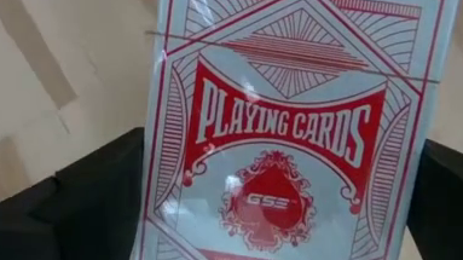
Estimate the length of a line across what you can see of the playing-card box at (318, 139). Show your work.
Physical span ≈ 6.3 cm
Opposite edges: (148, 118), (421, 152)
Apparent span = √((421 − 148)² + (152 − 118)²) = 275 px
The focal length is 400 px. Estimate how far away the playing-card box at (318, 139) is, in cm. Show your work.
Distance from the camera = focal length × physical span / apparent span = 400 × 6.3 / 275 = 9.2 cm
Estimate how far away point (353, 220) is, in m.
0.09
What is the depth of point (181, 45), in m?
0.09
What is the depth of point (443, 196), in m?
0.08
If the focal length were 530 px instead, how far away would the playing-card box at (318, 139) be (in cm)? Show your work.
Distance from the camera = focal length × physical span / apparent span = 530 × 6.3 / 275 = 12.1 cm
